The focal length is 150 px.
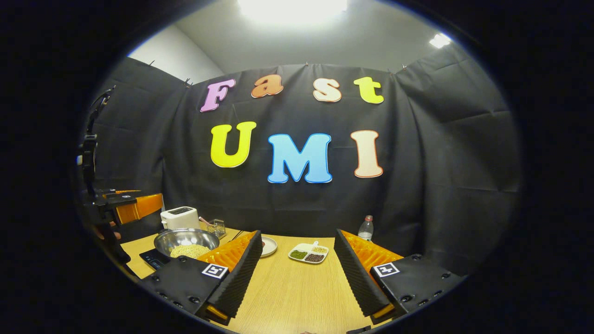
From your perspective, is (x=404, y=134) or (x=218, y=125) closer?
(x=404, y=134)

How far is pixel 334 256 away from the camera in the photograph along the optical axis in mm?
548

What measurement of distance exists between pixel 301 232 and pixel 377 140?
2.506 feet

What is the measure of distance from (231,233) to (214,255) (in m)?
0.827

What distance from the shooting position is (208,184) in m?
0.853

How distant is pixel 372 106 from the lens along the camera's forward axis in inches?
32.25

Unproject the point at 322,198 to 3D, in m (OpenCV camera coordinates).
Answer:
(0.138, 0.175, 0.806)

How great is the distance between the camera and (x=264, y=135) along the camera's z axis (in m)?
0.867

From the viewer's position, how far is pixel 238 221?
0.845 m

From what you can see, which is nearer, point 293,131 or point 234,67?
point 293,131

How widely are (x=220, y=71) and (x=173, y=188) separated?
90.30 inches

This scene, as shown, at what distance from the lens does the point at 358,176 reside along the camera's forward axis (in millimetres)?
783

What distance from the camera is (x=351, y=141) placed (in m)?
0.811

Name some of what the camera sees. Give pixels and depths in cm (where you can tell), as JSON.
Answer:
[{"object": "wooden table", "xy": [297, 297]}, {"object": "pot", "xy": [185, 242]}, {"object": "small plate", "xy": [267, 246], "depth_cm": 64.3}, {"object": "cooktop", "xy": [152, 259]}]

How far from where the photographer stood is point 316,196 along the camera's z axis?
0.811 metres

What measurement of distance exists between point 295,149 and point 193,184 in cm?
73.7

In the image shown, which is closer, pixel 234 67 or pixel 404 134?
pixel 404 134

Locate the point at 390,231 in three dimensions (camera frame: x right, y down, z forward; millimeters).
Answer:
(557, 417, 700)
